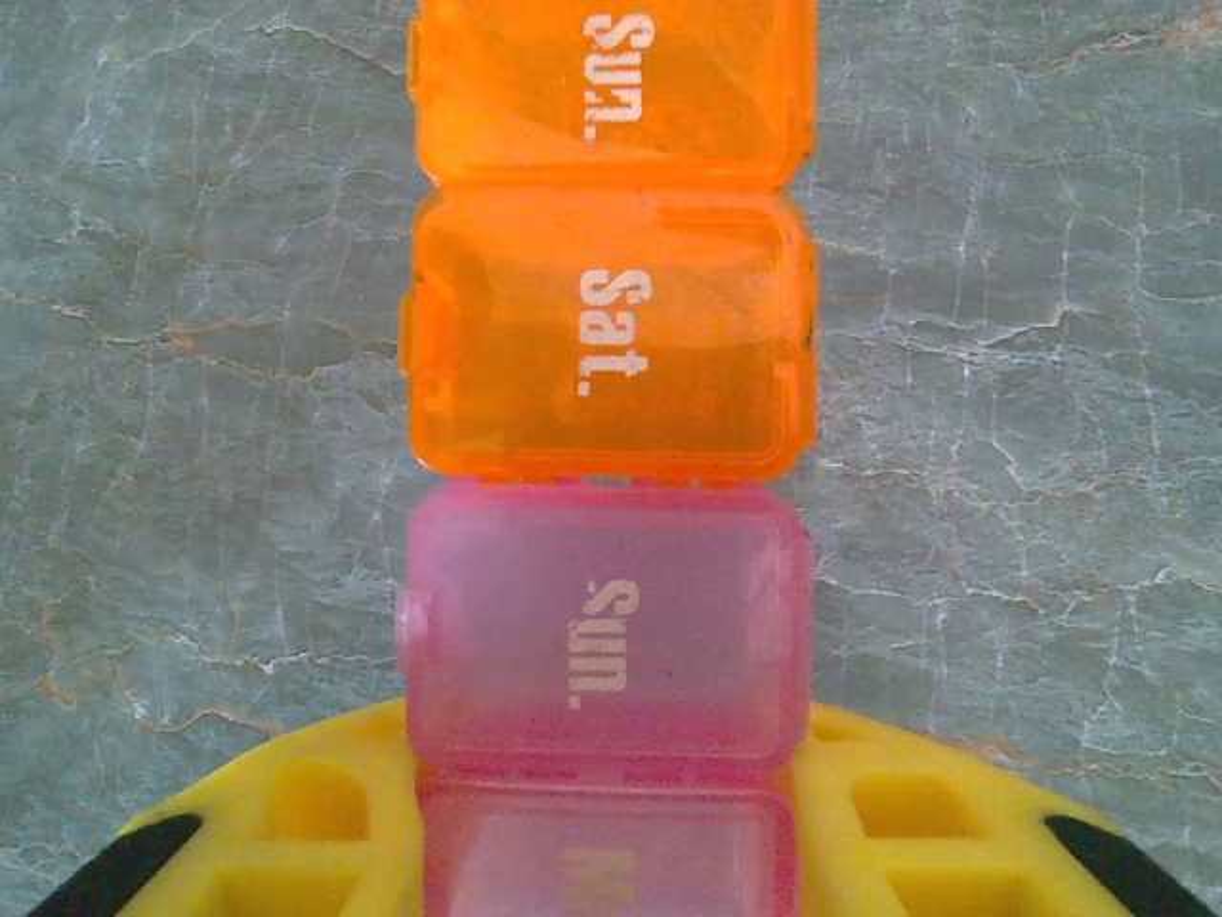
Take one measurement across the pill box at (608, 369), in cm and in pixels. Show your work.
True span ≈ 2.7 cm
Edge pixels: (608, 473), (610, 191)
Span in the image = sqrt((610 - 608)^2 + (473 - 191)^2) = 282 px
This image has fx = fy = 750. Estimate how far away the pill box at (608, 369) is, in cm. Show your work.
Distance from the camera = focal length * true span / span in the image = 750 * 2.7 / 282 = 7.2 cm
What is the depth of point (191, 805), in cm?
6.7
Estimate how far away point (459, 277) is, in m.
0.07
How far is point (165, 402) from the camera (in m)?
0.21
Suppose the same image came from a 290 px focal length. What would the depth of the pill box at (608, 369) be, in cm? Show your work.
Distance from the camera = focal length * true span / span in the image = 290 * 2.7 / 282 = 2.8 cm
